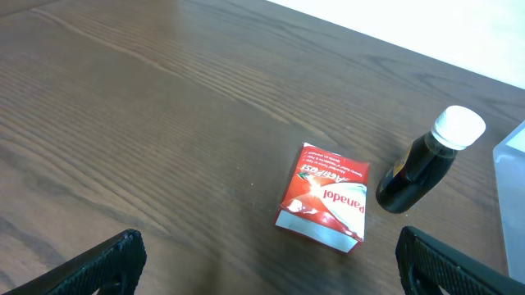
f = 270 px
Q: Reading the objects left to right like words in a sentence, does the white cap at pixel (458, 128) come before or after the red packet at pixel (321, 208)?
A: after
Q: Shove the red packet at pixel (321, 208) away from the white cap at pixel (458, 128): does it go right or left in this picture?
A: left
